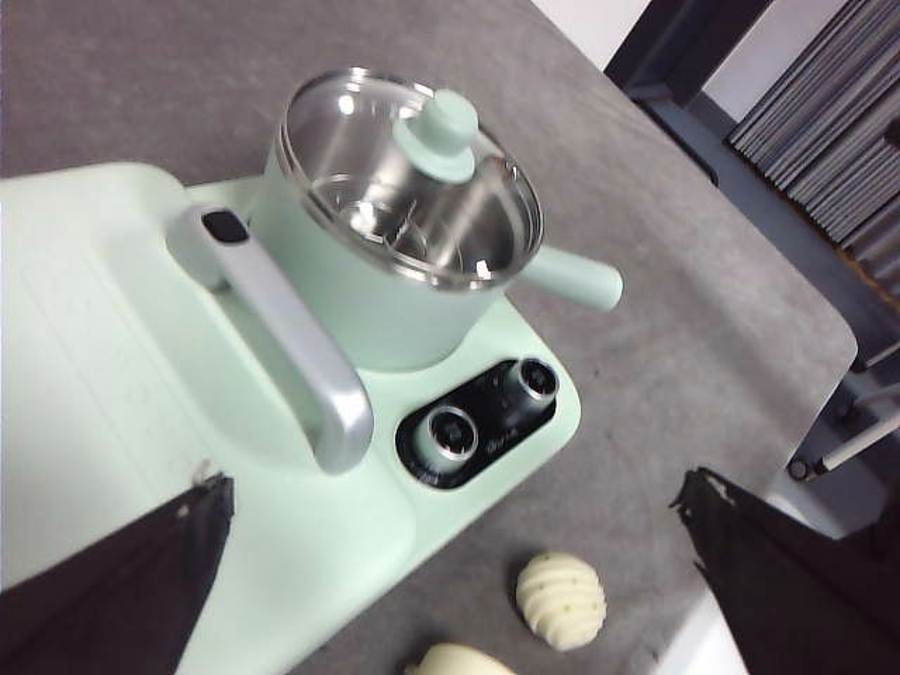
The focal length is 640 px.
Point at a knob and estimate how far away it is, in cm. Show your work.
Location: (445, 439)
Opposite edges: (421, 462), (467, 416)
Apparent size = √((467 - 421)² + (462 - 416)²) = 65 px
Physical size ≈ 3.6 cm
Depth = focal length · physical size / apparent size = 640 · 3.6 / 65 = 35.4 cm
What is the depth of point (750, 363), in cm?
68.4
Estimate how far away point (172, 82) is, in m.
0.524
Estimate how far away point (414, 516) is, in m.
0.300
